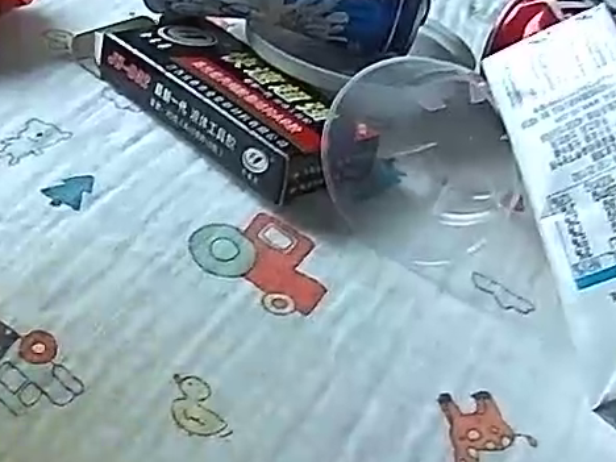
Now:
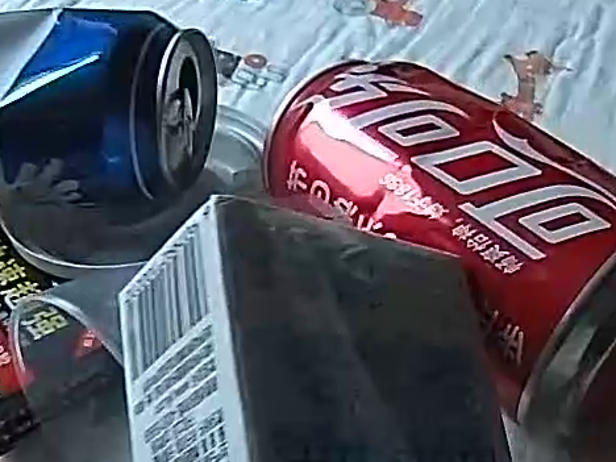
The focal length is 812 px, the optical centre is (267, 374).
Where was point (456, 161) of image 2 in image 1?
out of view
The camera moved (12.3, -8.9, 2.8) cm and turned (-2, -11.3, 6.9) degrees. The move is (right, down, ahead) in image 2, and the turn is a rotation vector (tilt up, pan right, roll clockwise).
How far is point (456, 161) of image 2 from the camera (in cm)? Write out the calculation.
Match in image 1: out of view, so can't triangulate
Estimated depth ≈ 18.4 cm
